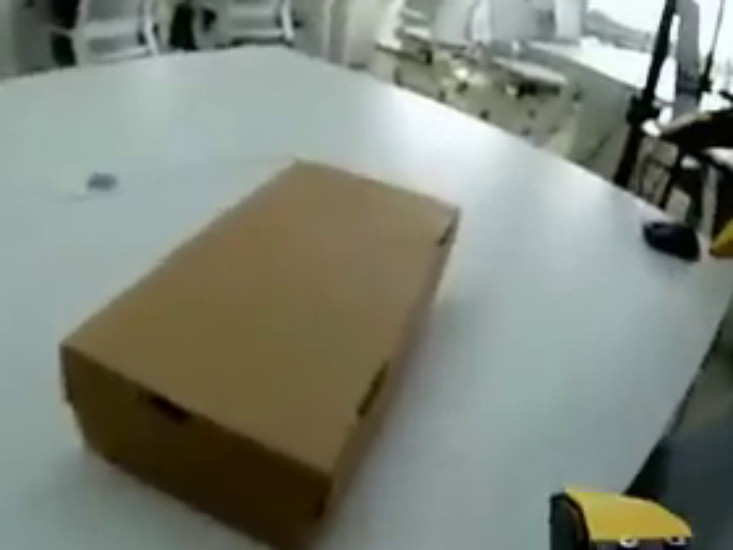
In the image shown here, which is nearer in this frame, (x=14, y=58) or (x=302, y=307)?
(x=302, y=307)

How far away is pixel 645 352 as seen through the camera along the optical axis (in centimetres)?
48.9

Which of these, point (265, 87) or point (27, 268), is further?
point (265, 87)

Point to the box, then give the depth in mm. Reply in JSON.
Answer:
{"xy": [265, 341], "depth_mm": 289}

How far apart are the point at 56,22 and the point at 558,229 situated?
2.75 meters

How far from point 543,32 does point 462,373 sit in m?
4.21

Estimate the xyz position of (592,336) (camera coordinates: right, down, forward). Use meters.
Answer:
(0.219, 0.058, 0.498)

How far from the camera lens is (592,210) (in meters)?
0.75

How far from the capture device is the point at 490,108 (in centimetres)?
385.8

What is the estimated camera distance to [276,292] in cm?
32.6

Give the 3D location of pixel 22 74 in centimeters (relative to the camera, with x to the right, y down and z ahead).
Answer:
(-175.3, -106.4, 234.6)

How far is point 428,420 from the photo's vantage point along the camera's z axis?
382 millimetres

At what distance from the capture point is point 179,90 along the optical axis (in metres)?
0.92

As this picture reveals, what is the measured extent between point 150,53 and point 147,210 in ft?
8.41

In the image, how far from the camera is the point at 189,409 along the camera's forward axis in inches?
9.46

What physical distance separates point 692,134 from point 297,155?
51.7cm

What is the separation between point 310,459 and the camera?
23.3 centimetres

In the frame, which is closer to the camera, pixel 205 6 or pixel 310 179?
pixel 310 179
